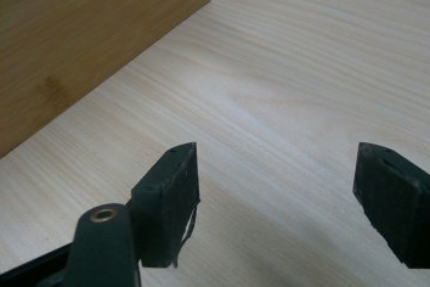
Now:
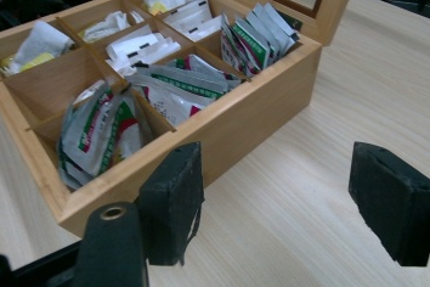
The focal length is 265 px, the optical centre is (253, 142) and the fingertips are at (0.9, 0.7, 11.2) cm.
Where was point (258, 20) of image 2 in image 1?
out of view
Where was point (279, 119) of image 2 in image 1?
[171, 19]
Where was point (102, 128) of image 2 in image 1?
out of view
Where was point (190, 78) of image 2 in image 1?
out of view
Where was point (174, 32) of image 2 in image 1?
out of view
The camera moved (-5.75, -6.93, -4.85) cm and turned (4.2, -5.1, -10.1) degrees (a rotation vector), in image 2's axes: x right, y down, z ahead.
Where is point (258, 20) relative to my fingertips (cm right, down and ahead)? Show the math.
Same point in image 1: out of view, so can't triangulate
Depth by eye ≈ 23.6 cm
Right of the camera = (x − centre x) × depth ÷ focal length = (258 − 253) × 23.6 ÷ 265 = 0.4 cm
Down from the camera = (y − centre y) × depth ÷ focal length = (20 − 142) × 23.6 ÷ 265 = -10.9 cm
Offset = (right, down, depth) − fingertips = (0.4, -10.9, 23.6) − (0.9, 0.7, 11.2) = (-0.5, -11.6, 12.4) cm
If I closed now, would that point be between the fingertips? no
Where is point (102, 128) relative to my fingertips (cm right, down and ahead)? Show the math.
Same point in image 1: out of view, so can't triangulate
Depth by eye ≈ 18.8 cm
Right of the camera = (x − centre x) × depth ÷ focal length = (102 − 253) × 18.8 ÷ 265 = -10.7 cm
Down from the camera = (y − centre y) × depth ÷ focal length = (128 − 142) × 18.8 ÷ 265 = -1.0 cm
Offset = (right, down, depth) − fingertips = (-10.7, -1.0, 18.8) − (0.9, 0.7, 11.2) = (-11.6, -1.7, 7.6) cm
If I closed now, would that point be between the fingertips? no
